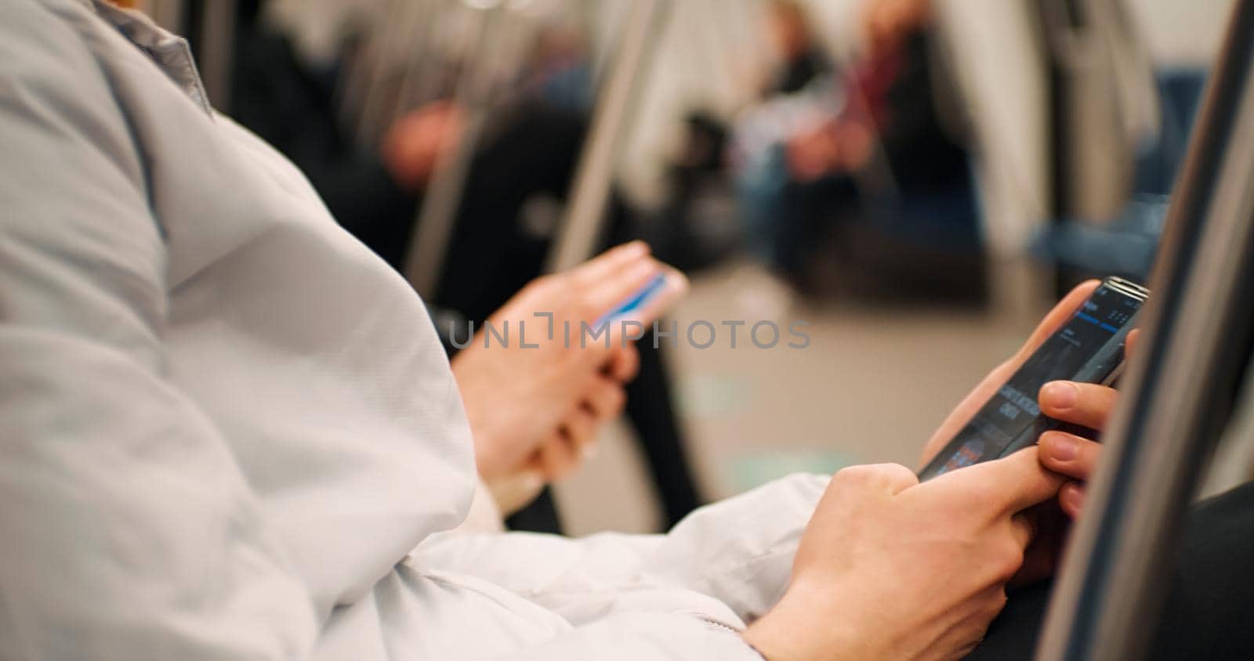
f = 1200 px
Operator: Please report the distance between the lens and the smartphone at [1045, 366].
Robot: I'd say 0.514 metres.
